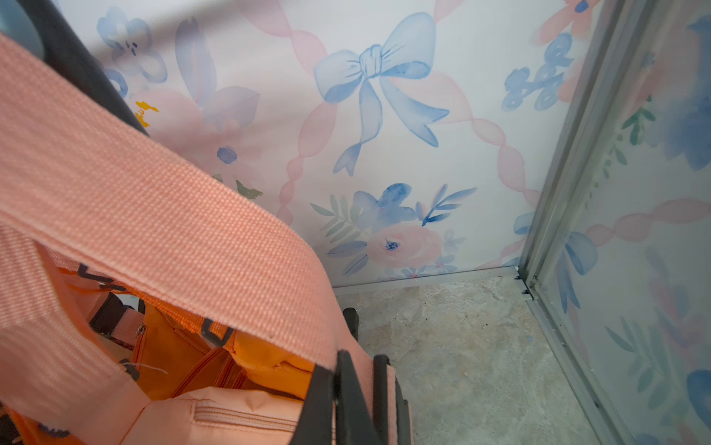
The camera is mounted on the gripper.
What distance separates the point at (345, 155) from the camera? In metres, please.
~0.379 m.
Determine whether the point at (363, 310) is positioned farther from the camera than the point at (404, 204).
Yes.
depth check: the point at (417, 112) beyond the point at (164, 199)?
Yes.
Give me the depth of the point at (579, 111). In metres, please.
~0.305 m.
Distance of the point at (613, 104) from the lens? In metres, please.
~0.282 m.
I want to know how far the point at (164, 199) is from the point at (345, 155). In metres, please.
~0.319 m.
